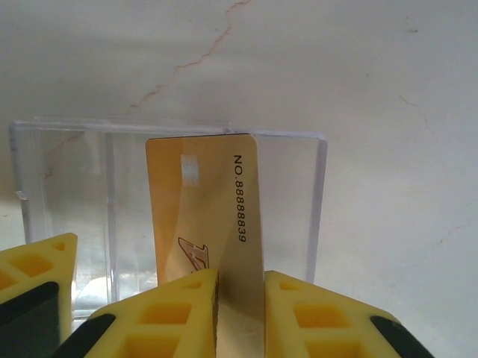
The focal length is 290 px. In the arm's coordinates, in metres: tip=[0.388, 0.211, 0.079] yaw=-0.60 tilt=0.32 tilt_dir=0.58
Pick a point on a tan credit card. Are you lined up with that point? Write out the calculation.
Tan credit card: pixel (202, 201)
Where the gripper would land: (241, 283)
Gap right in the picture ≈ -0.012 m
Gap up in the picture ≈ 0.026 m
Picture right, in the arm's axes = (cos(yaw), sin(yaw)) = (cos(-0.60), sin(-0.60)) = (0.825, -0.565)
Picture up, in the arm's axes = (-sin(yaw), cos(yaw)) = (0.565, 0.825)
Move = gap right · picture right + gap up · picture up = -0.012 · (0.825, -0.565) + 0.026 · (0.565, 0.825) = (0.005, 0.028) m
New position = tip + move = (0.388, 0.211) + (0.005, 0.028) = (0.393, 0.239) m
Length of the move = √(0.005² + 0.028²) = 0.028 m
Lined up (within 0.02 m)? 0.028 ≥ 0.02, so no
